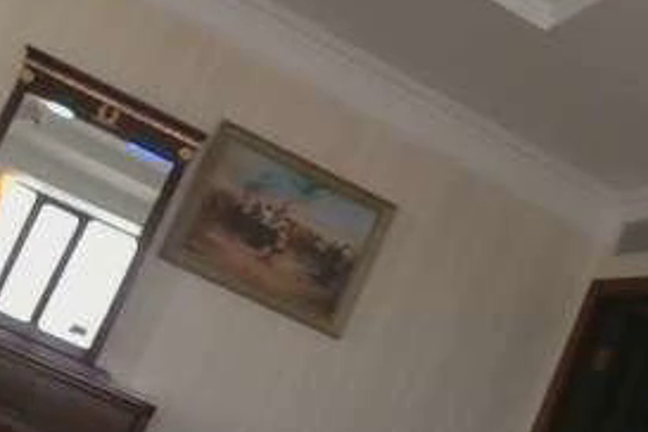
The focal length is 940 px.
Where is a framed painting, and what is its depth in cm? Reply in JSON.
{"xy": [276, 229], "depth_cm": 378.3}
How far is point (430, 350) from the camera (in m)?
3.951
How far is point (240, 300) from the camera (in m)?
3.742
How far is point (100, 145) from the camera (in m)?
3.572
